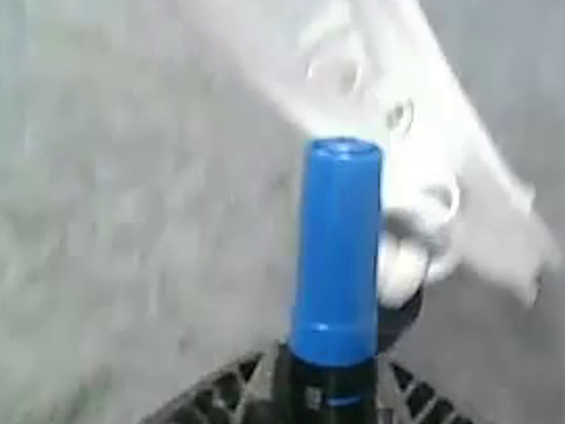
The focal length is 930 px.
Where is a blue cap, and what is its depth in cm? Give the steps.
Position in the image: (333, 325)
Edges: (331, 367), (343, 138)
Apparent size = √((343 − 331)² + (367 − 138)²) = 229 px
Actual size ≈ 3.0 cm
Depth = focal length × actual size / apparent size = 930 × 3.0 / 229 = 12.2 cm
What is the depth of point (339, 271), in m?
0.122
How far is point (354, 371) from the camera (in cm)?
12.3
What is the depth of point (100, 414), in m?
0.296
